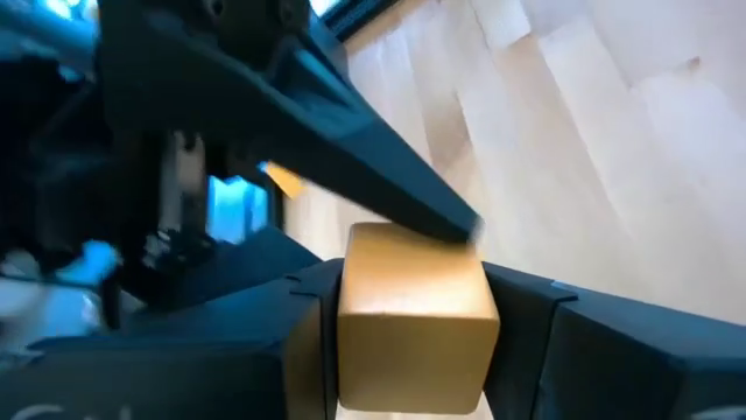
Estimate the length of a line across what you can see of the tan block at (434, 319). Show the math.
Real span ≈ 3.3 cm
Opposite edges: (338, 315), (498, 322)
Span in pixels = √((498 − 338)² + (322 − 315)²) = 160 px
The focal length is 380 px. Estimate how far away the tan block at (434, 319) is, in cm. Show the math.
Depth = focal length × real span ÷ span in pixels = 380 × 3.3 ÷ 160 = 7.8 cm
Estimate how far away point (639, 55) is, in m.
0.318
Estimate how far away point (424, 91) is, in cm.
45.8
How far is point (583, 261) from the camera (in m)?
0.294
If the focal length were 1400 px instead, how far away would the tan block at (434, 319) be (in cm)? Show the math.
Depth = focal length × real span ÷ span in pixels = 1400 × 3.3 ÷ 160 = 28.9 cm
